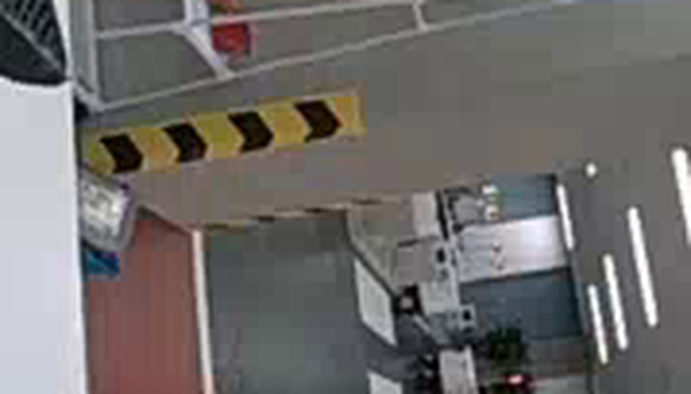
Prompt: Quick one: depth of the point at (681,280), in feet?
Response: Roughly 23.2 feet.

Prompt: Need the farther of the point at (187,268) and the point at (685,125) from the camera.
Response: The point at (187,268).

Prompt: Tell me the distance between the point at (160,129) and the point at (133,365). In feet, please.
Response: Roughly 2.6 feet.

Prompt: camera to the point at (156,341) longer than camera to the point at (426,28)? Return a boolean.
Response: True

Prompt: What is the direct line distance between the point at (685,125) and the point at (426,28), in feet?
Response: Roughly 3.3 feet.

Prompt: What's the distance to the point at (160,129) from the camera position, in feet?
Response: Roughly 7.8 feet.

